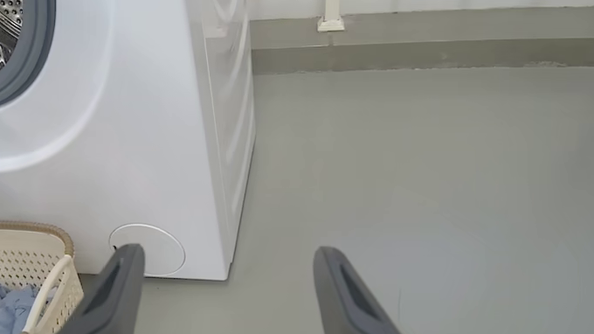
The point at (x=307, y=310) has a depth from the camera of 570 millimetres.
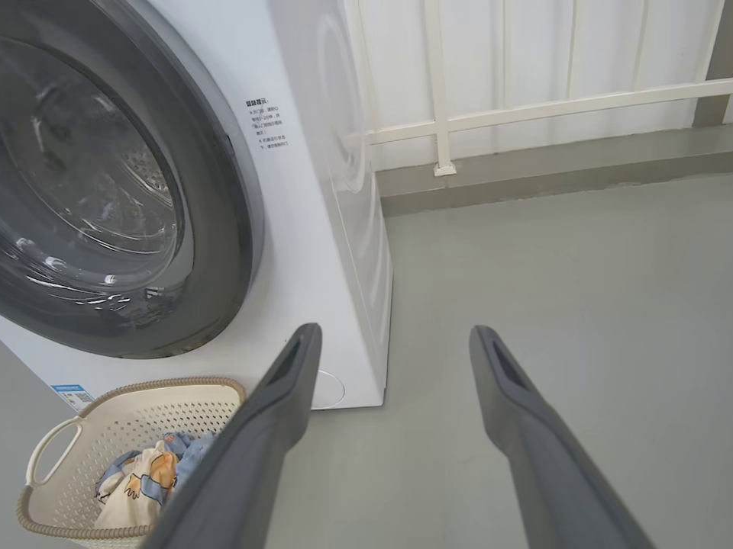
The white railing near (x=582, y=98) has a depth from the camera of 1028 millimetres.
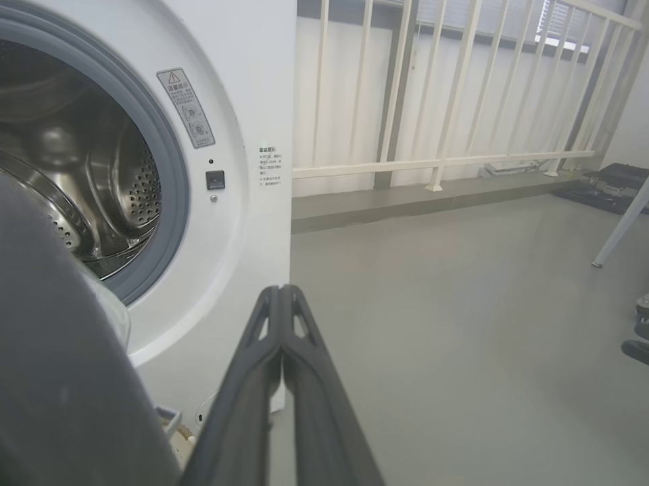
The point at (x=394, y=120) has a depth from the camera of 1494 millimetres.
